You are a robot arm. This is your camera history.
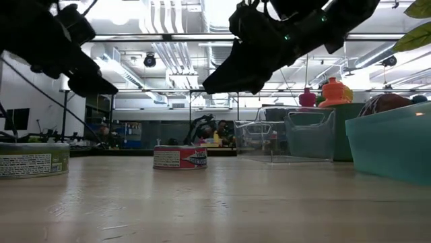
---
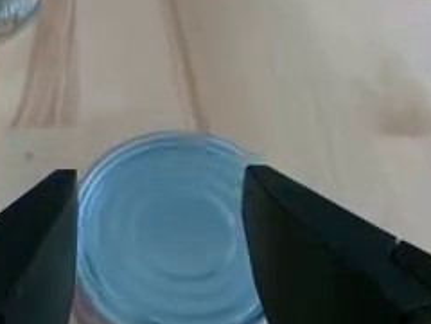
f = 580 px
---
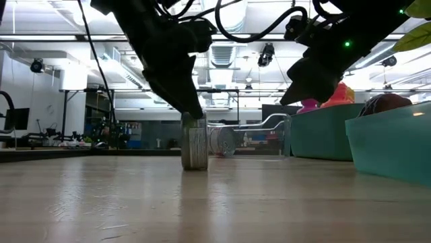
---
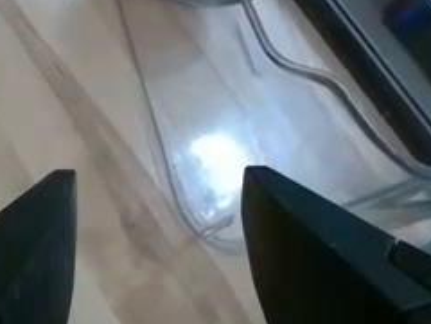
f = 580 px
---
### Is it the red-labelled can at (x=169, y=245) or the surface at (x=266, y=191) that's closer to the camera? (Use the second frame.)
the surface at (x=266, y=191)

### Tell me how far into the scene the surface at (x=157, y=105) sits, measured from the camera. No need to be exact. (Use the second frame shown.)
28 cm

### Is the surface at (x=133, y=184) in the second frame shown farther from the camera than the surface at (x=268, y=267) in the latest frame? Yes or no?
yes

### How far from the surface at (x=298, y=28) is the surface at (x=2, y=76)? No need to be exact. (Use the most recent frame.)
24 cm

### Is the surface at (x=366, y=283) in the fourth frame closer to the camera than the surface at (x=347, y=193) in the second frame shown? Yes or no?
yes

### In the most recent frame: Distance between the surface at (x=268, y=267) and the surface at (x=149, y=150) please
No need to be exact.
19 cm

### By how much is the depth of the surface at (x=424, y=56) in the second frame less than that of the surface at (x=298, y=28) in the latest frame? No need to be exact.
10 cm

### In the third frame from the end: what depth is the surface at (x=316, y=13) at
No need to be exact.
33 cm

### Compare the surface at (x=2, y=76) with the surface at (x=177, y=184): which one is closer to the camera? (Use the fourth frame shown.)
the surface at (x=2, y=76)

